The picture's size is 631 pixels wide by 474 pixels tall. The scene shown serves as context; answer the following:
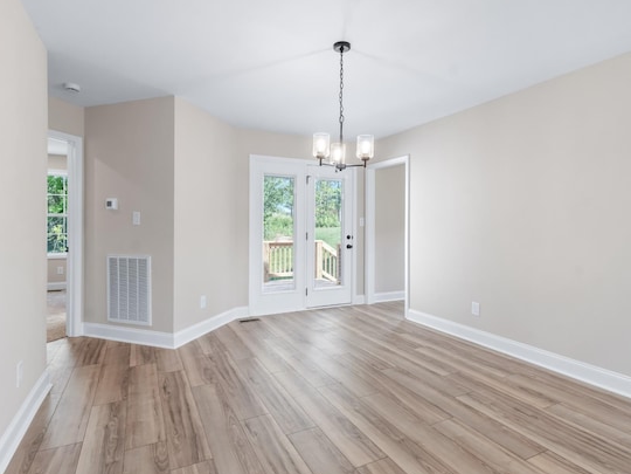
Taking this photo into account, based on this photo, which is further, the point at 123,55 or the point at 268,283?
the point at 268,283

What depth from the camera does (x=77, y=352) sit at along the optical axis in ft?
10.6

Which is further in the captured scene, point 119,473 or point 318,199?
point 318,199

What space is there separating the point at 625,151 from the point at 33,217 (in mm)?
4285

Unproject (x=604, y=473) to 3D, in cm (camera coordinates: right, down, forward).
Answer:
(146, 119, 181)

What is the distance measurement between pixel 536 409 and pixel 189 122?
13.0 feet

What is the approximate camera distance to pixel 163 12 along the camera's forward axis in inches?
82.5

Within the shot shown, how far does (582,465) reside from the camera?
186cm

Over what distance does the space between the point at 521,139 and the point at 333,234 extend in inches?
107

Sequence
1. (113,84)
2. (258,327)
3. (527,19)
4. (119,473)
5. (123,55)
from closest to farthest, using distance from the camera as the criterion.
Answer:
(119,473) < (527,19) < (123,55) < (113,84) < (258,327)

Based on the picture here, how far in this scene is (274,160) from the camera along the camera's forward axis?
190 inches

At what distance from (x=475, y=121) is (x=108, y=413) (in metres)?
4.20

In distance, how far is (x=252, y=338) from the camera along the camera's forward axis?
12.4 feet

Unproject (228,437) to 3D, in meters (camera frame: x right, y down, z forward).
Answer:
(-0.51, 1.17, 2.02)

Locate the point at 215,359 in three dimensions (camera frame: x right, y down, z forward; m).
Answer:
(-0.93, 1.14, 3.19)

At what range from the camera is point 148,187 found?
11.6 feet

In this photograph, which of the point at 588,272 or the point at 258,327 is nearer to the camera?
the point at 588,272

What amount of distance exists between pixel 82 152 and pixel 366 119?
3.25m

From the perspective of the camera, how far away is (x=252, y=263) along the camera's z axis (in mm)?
4694

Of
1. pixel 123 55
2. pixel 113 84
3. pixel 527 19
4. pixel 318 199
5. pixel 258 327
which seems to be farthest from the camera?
pixel 318 199

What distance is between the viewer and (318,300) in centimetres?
519

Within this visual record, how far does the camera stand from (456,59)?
2.74 m

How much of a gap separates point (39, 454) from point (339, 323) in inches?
124
